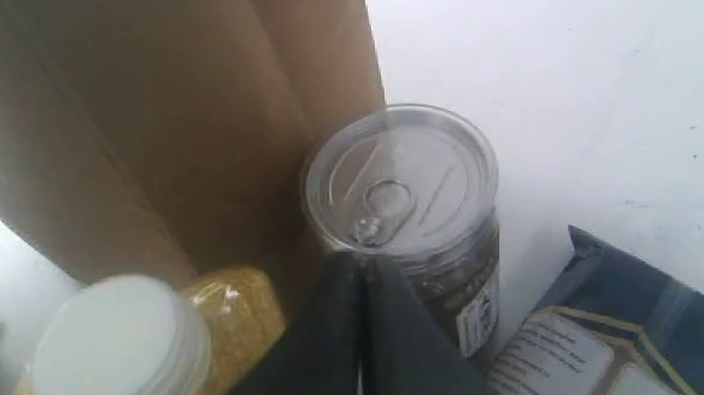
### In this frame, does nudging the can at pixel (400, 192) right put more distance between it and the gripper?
Yes

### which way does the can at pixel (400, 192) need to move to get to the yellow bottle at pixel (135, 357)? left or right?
left

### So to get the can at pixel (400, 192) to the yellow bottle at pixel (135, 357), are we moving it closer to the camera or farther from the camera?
closer

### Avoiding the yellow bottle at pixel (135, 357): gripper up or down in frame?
up

